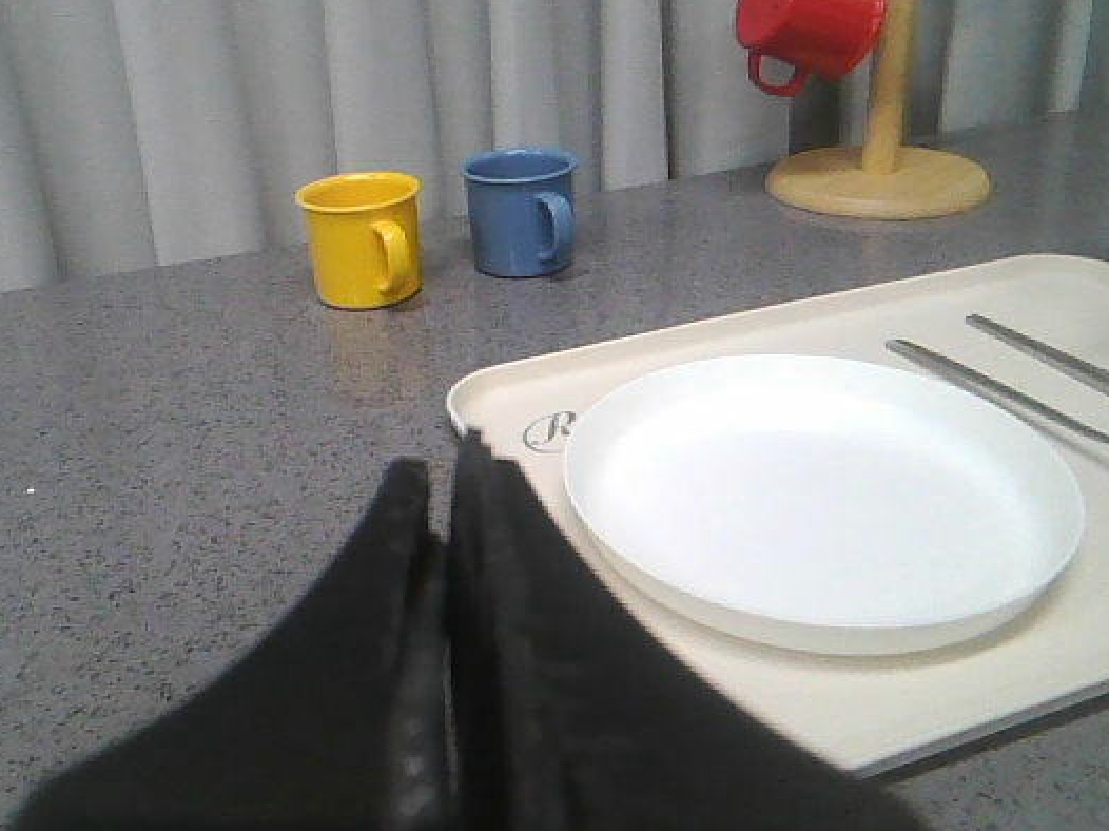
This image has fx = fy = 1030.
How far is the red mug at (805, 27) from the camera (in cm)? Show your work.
Real size ≈ 9.2 cm
Edge pixels: (738, 9), (870, 46)
Size in pixels = √((870 − 738)² + (46 − 9)²) = 137 px
Distance = focal length × real size / size in pixels = 1030 × 9.2 / 137 = 69.2 cm
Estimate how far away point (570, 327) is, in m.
0.585
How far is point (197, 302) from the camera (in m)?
0.673
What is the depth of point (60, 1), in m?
0.682
